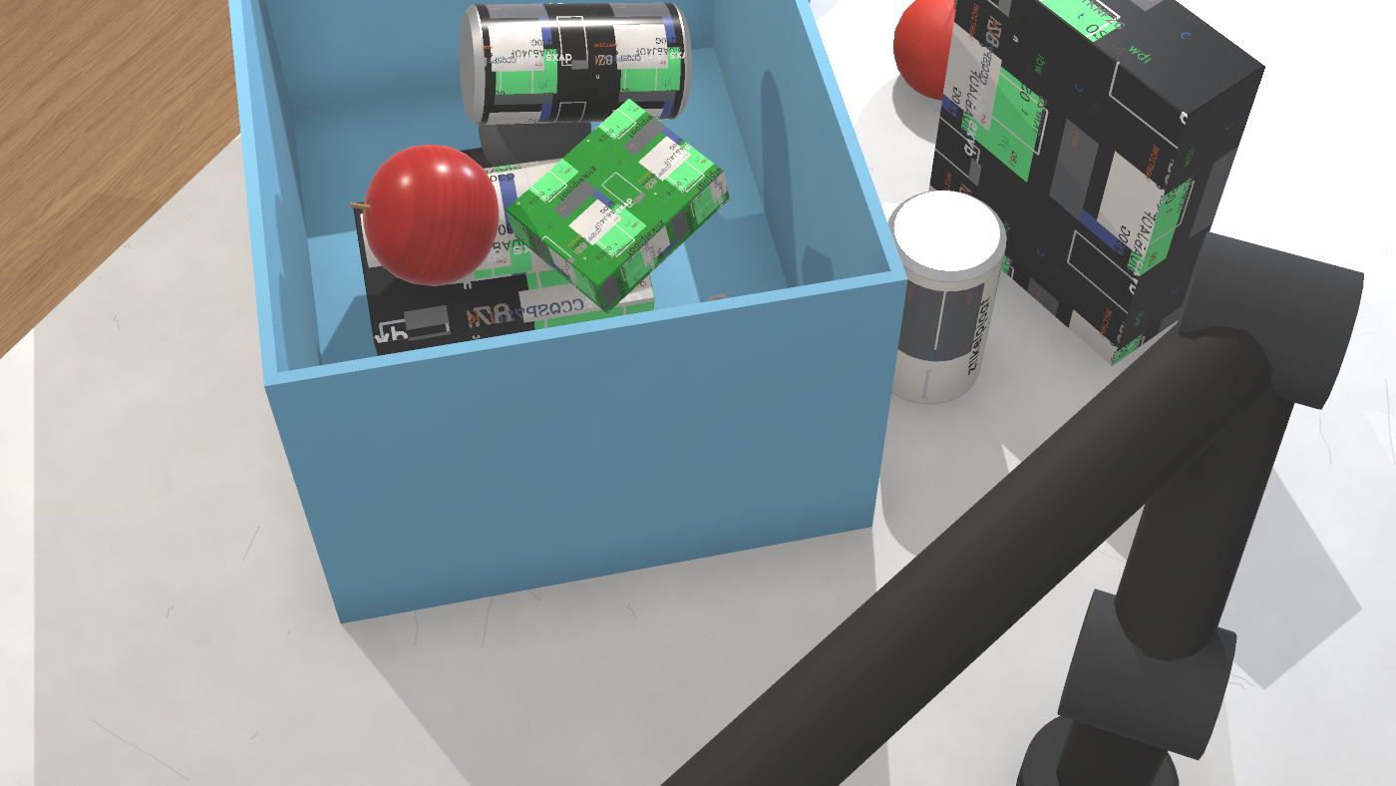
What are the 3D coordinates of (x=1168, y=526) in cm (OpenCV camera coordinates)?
(20.0, 5.7, 78.8)

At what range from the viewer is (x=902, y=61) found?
1.214m

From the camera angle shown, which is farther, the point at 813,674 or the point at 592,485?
the point at 592,485

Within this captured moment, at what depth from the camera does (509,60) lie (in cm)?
100.5

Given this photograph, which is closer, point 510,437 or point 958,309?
point 510,437

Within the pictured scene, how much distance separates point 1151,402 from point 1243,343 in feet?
0.151

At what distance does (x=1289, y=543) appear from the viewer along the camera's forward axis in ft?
3.419

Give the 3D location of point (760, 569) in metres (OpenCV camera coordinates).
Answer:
(0.035, 0.098, 1.032)

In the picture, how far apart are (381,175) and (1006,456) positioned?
39.3 cm

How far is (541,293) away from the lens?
1.058 meters

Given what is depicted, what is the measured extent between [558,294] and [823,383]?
0.661 feet

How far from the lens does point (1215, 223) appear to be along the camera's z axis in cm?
118.1

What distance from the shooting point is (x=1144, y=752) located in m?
0.846

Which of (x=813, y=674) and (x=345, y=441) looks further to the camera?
(x=345, y=441)

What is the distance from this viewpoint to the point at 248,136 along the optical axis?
3.032 feet

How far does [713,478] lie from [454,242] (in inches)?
7.16

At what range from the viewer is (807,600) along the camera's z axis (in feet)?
3.348
